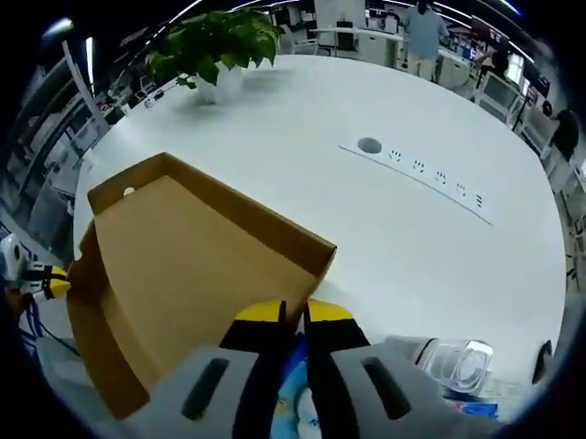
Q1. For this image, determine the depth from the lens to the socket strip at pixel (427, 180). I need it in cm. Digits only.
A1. 23.6

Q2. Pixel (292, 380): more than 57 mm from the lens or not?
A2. yep

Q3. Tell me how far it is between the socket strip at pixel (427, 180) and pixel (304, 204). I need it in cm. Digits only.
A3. 19.0

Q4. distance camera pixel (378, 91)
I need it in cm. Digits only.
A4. 39.7

